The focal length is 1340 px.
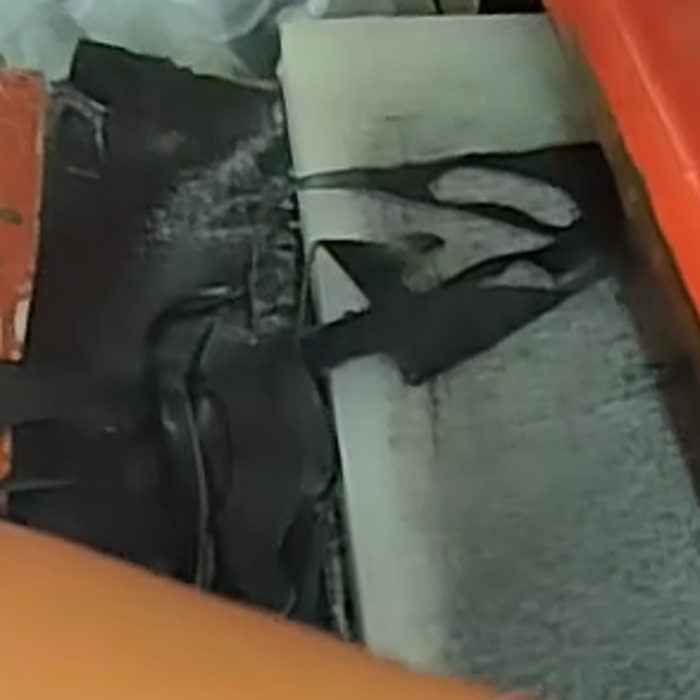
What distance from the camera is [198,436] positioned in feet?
1.838

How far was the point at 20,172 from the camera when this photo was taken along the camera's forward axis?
0.667 m

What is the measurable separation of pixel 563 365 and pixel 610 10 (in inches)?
10.86

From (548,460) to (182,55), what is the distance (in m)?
0.320

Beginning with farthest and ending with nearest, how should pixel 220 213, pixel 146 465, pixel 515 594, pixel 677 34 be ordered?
pixel 677 34, pixel 220 213, pixel 146 465, pixel 515 594

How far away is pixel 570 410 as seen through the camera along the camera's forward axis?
1.906 feet

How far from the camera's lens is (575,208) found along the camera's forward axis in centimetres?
66.4

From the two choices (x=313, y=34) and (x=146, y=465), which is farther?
(x=313, y=34)

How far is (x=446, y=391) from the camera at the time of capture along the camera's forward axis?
575 millimetres

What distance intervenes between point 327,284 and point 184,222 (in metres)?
0.091

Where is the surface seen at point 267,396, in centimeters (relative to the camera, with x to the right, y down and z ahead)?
(-3.5, 2.0, 57.1)

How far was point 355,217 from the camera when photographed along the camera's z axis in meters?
0.643

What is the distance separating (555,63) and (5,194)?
0.300 metres

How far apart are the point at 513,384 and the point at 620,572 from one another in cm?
10.2

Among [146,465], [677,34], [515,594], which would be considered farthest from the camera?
[677,34]

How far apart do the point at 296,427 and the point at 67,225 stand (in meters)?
0.174

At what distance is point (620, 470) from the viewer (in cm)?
55.7

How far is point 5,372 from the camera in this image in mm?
595

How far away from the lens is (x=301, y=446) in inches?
22.03

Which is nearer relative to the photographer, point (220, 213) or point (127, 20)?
point (220, 213)

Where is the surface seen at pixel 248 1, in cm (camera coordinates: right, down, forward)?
(-5.6, -19.2, 74.4)

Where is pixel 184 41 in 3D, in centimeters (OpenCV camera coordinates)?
(-8.9, -16.6, 72.8)

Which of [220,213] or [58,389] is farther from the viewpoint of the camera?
[220,213]
